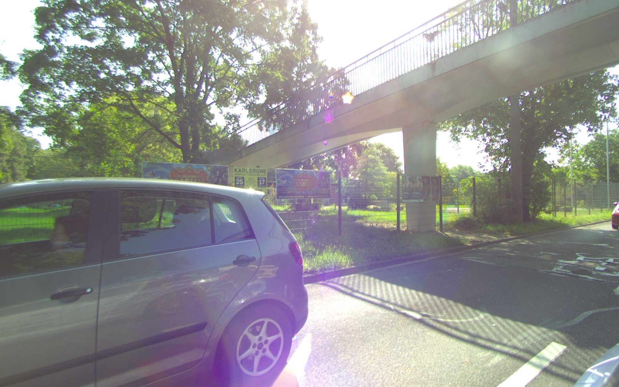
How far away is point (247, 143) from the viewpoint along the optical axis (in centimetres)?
1938

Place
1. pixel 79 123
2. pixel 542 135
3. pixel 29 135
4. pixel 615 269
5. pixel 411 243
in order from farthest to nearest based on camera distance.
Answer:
pixel 79 123
pixel 29 135
pixel 542 135
pixel 411 243
pixel 615 269

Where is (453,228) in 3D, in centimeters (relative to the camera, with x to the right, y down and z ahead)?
(535, 125, 1302)

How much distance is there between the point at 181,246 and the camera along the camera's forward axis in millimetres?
3868

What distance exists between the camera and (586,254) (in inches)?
319

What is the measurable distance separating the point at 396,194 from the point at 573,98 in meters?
8.62

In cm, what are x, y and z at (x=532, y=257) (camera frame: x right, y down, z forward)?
(508, 140, 795)

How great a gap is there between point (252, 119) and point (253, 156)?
6.77 feet

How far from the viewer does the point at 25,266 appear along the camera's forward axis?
304 cm

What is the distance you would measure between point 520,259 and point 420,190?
4426 millimetres

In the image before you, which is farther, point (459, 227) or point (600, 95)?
point (600, 95)

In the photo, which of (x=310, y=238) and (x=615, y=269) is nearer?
(x=615, y=269)

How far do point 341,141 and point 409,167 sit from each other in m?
4.79

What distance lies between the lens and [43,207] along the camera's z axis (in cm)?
211

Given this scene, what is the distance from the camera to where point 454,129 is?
2097 centimetres

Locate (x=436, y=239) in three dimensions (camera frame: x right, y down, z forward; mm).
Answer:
(3355, 1169, 9271)

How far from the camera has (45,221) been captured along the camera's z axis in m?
2.03

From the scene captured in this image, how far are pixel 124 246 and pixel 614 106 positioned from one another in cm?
1859

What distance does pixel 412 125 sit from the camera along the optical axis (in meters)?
12.8

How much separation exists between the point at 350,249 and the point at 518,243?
17.6ft

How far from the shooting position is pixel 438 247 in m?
8.62

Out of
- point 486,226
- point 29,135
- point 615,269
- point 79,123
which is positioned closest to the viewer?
point 615,269

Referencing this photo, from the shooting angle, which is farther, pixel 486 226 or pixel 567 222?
pixel 567 222
